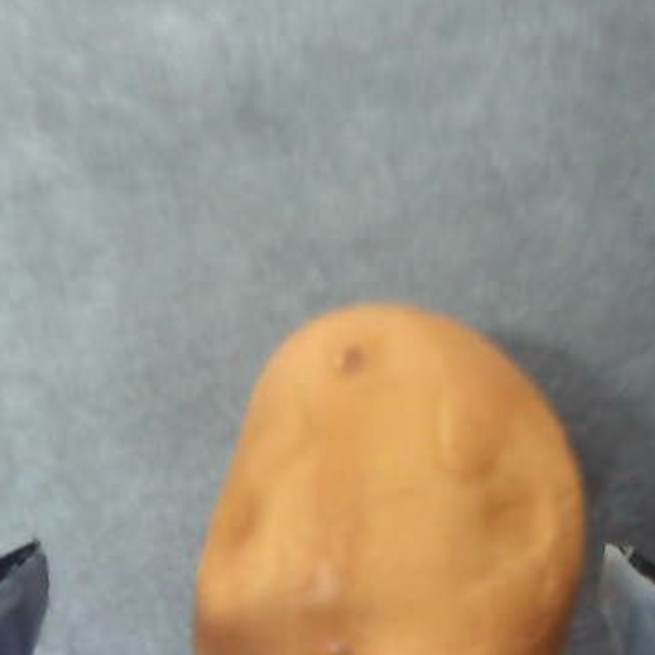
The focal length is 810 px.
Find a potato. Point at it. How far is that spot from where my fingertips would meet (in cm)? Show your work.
Where the fingertips would meet: at (340, 565), depth: about 13.4 cm
Potato: at (388, 556), depth: about 11.7 cm
Ahead = object depth - fingertip depth = 11.7 - 13.4 = -1.7 cm
Right of the fingertips: about 0.7 cm
Down from the fingertips: about -0.5 cm
Straight-line distance = sqrt(ahead^2 + right^2 + down^2) = sqrt((-1.7)^2 + 0.7^2 + (-0.5)^2) = 1.9 cm
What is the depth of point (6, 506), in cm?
18.5
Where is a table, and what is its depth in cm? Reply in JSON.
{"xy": [293, 157], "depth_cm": 19.6}
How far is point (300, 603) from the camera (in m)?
0.12
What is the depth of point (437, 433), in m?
0.12
